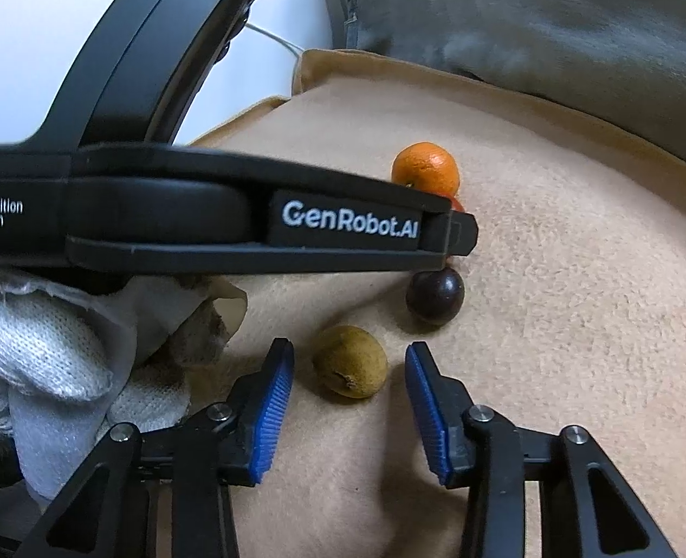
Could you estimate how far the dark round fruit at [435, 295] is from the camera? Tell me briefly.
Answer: Close to 12.6 cm.
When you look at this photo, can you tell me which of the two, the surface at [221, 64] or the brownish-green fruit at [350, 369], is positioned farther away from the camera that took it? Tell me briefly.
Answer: I'd go with the surface at [221, 64].
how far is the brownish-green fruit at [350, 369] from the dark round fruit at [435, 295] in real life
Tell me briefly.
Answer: It comes to 4.4 cm.
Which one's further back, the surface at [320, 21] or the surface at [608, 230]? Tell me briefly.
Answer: The farther one is the surface at [320, 21].
